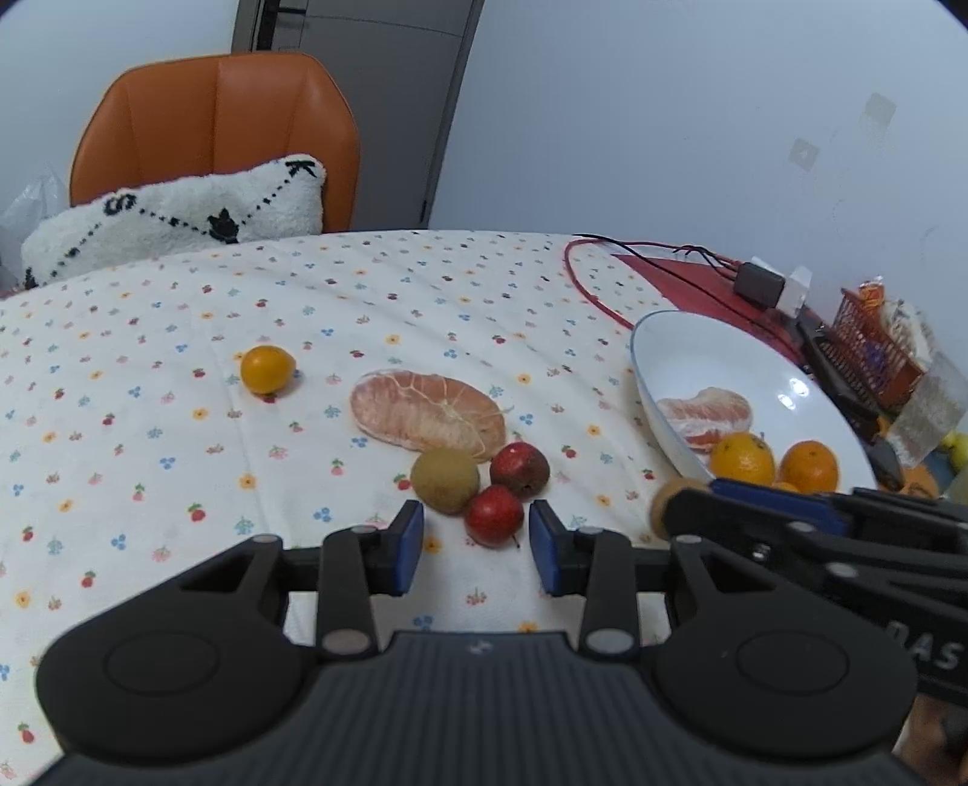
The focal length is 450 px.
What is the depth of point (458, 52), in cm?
135.2
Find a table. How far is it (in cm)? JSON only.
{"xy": [150, 363], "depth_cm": 19.8}
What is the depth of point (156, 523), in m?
0.14
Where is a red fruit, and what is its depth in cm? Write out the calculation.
Location: (492, 515)
Edge pixels: (472, 539), (516, 495)
Apparent size = sqrt((516 - 472)^2 + (539 - 495)^2) = 62 px
True size ≈ 2.4 cm
Distance = focal length * true size / apparent size = 450 * 2.4 / 62 = 17.4 cm
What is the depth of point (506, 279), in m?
0.35
